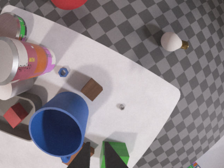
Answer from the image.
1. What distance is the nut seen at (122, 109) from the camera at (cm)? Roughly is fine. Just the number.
26
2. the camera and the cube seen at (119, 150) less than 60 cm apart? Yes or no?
Yes.
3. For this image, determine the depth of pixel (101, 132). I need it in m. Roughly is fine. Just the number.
0.27
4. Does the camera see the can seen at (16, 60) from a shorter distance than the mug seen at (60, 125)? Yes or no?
Yes.
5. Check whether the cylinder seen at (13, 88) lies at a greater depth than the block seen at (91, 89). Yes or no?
No.
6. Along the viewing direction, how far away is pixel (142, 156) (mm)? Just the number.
290
